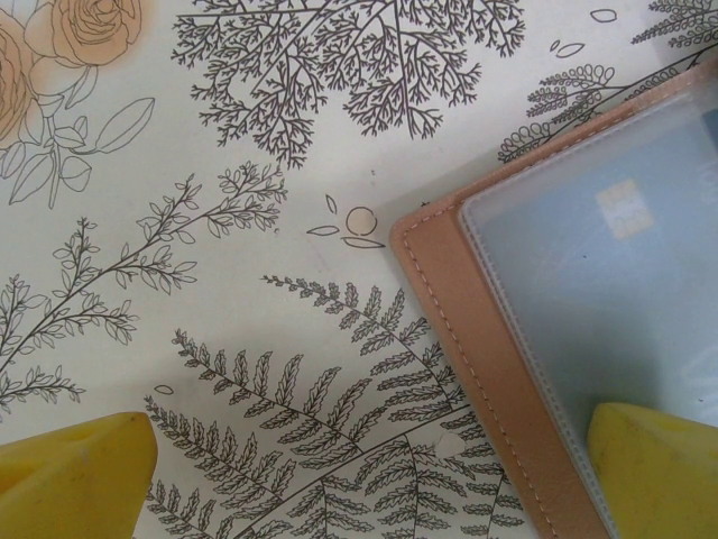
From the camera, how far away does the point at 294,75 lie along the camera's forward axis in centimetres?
10.8

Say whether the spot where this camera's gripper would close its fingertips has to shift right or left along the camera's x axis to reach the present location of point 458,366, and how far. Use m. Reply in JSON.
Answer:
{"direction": "right", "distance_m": 0.020}

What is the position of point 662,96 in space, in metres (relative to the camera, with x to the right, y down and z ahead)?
(0.065, -0.038, 0.093)

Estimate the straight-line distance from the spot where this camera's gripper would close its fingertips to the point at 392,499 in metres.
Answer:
0.026

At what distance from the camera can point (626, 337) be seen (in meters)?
0.095

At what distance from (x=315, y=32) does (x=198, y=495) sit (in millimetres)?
122

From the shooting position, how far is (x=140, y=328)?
0.115 metres

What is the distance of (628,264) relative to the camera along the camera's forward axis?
9.4 centimetres

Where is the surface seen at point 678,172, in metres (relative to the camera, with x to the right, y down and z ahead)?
(0.067, -0.021, 0.092)

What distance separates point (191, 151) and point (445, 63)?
2.64 inches

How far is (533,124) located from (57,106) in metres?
0.123

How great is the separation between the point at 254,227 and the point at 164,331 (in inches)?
1.45

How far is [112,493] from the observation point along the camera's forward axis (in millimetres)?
81

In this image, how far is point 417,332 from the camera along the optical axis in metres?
0.105

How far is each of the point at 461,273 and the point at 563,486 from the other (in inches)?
2.14

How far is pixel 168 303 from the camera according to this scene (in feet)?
0.373

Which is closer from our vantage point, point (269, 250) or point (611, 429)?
point (611, 429)

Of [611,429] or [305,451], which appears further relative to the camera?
[305,451]

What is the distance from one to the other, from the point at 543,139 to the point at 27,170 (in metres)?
0.135

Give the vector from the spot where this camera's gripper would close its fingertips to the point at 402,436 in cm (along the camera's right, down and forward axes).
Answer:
(0.8, 0.6, 1.3)

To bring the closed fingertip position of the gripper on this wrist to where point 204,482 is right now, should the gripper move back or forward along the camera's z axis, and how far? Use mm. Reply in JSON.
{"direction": "forward", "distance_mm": 20}

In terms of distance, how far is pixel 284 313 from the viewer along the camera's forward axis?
11.0 cm

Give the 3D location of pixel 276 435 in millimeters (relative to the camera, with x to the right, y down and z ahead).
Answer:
(-22, 42, 111)

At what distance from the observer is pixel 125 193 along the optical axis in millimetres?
115
